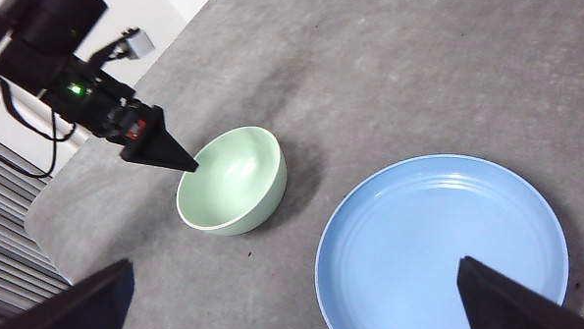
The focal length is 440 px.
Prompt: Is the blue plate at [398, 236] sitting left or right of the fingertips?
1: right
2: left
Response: 1

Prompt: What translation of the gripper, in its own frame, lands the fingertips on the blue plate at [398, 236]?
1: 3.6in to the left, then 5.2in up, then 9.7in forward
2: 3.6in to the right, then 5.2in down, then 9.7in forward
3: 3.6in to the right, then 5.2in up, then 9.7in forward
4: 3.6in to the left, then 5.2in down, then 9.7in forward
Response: 2

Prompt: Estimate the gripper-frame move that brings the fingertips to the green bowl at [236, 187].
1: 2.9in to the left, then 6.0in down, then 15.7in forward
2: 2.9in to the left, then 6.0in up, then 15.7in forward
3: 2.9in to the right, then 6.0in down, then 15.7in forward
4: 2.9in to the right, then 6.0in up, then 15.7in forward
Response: 1

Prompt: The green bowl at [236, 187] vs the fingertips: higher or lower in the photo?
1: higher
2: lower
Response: 1

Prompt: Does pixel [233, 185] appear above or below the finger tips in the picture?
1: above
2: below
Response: 1

